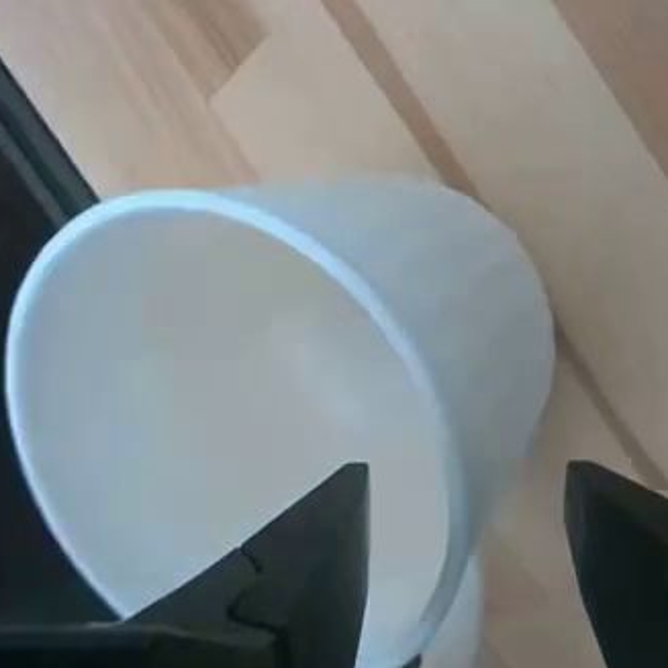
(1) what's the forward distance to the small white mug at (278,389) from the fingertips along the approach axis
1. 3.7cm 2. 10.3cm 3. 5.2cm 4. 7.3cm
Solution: 3
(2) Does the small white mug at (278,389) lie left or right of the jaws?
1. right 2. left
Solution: 2
